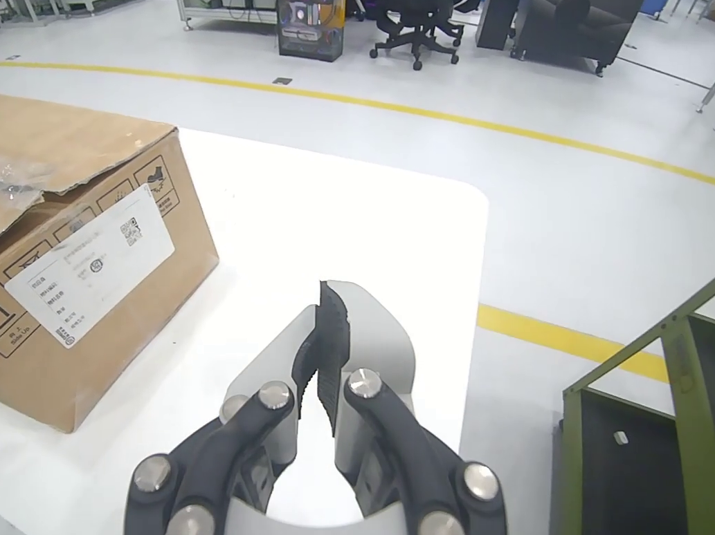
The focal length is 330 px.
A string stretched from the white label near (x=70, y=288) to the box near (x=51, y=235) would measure 4.4 centimeters.
